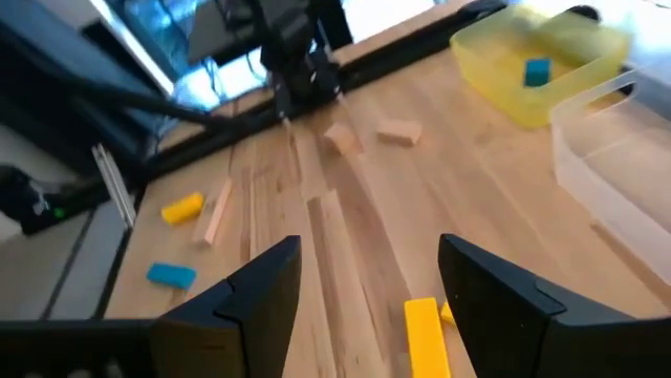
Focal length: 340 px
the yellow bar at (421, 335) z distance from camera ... 0.291 m
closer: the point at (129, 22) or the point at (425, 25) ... The point at (425, 25)
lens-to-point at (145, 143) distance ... 0.675 m
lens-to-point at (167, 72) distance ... 3.235 m
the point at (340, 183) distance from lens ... 0.473 m
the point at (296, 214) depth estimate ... 0.462 m
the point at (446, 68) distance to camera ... 0.568 m
